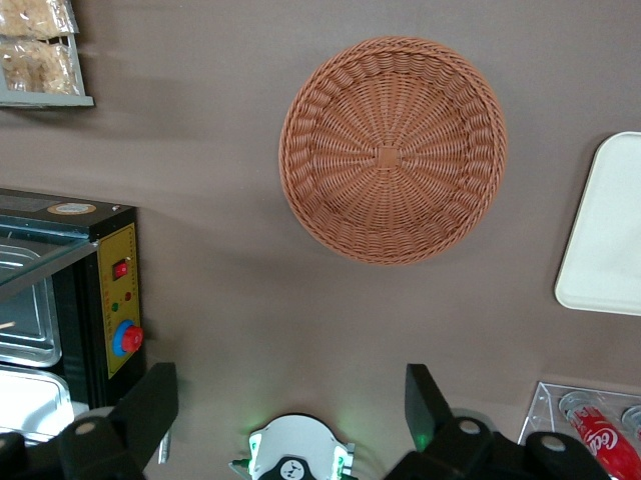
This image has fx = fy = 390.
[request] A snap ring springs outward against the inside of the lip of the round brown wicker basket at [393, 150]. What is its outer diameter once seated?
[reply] 27 centimetres.
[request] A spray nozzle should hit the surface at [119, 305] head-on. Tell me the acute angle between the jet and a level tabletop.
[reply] 1 degree.
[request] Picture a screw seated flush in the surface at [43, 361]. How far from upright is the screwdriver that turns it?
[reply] 6 degrees.
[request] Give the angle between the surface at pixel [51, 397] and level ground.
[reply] 3 degrees.
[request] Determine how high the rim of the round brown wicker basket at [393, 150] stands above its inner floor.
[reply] 5 centimetres.
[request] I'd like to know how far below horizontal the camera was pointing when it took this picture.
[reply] 71 degrees.
